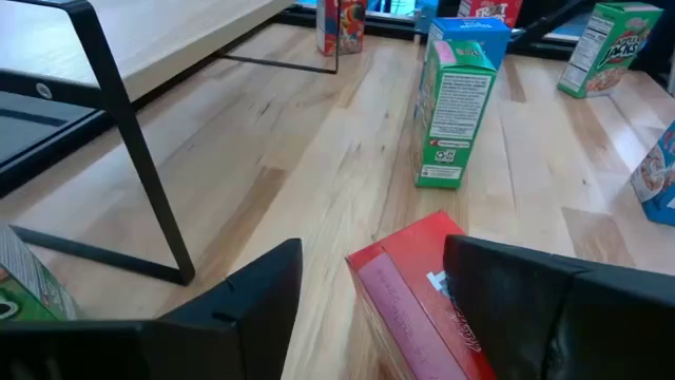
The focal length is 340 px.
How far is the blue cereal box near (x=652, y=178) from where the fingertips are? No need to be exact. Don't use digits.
Thirty-seven centimetres
